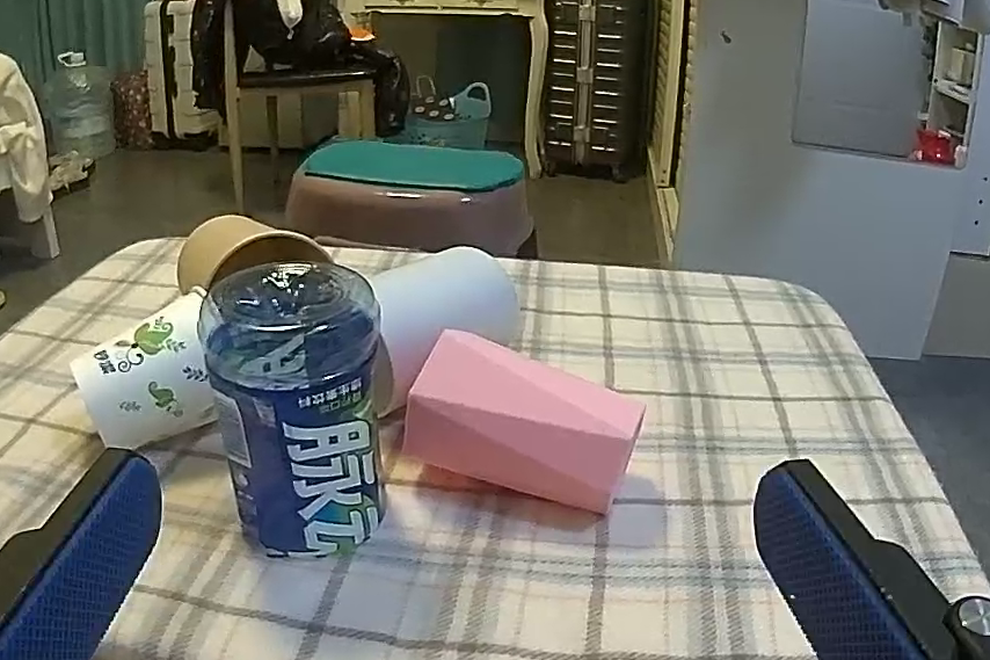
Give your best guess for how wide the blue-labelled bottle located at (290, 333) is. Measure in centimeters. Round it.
That'd be about 6 cm.
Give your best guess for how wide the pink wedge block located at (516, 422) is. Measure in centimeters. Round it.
That'd be about 6 cm.
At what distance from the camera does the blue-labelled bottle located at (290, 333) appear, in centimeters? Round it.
Around 25 cm.
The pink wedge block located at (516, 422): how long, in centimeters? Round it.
Looks like 10 cm.
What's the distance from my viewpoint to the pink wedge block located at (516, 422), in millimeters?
291 mm, roughly.
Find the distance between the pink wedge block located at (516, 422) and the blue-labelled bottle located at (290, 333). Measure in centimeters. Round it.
Best guess: 10 cm.
